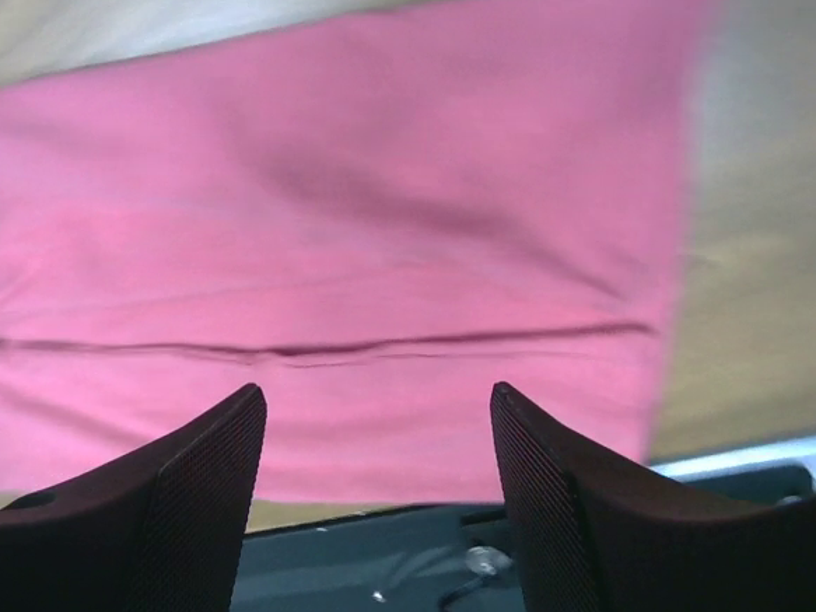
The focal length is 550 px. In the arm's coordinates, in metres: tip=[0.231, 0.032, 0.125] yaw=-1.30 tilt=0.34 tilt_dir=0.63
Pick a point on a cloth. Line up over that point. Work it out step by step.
Cloth: at (398, 212)
Going straight down, the gripper lands at: (413, 231)
Offset right in the picture ~ -0.007 m
Offset up in the picture ~ 0.009 m
Picture right, in the arm's axes = (cos(yaw), sin(yaw)) = (cos(-1.30), sin(-1.30)) = (0.267, -0.964)
Picture up, in the arm's axes = (-sin(yaw), cos(yaw)) = (0.964, 0.267)
Move = offset right * picture right + offset up * picture up = -0.007 * (0.267, -0.964) + 0.009 * (0.964, 0.267) = (0.007, 0.009) m
New position = tip + move = (0.231, 0.032) + (0.007, 0.009) = (0.238, 0.041) m
Length of the move = sqrt(0.007**2 + 0.009**2) = 0.011 m
Lined up to begin with (within 0.02 m)? 0.011 < 0.02, so yes
